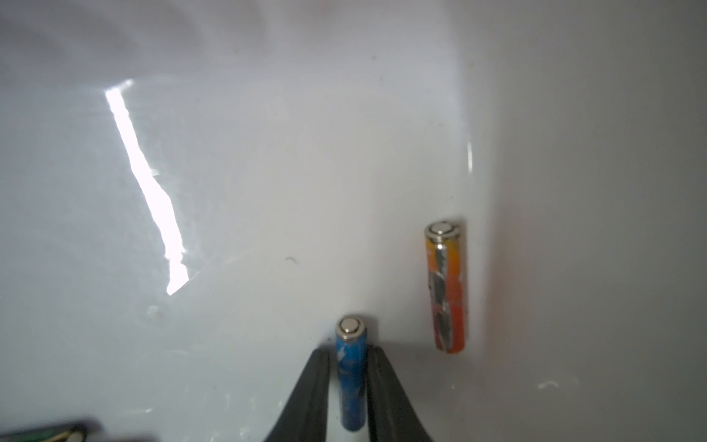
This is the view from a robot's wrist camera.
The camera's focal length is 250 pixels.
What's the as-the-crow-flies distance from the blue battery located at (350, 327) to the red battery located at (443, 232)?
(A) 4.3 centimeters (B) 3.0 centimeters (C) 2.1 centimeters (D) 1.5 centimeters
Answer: A
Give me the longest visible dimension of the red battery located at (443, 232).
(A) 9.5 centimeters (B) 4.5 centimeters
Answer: B
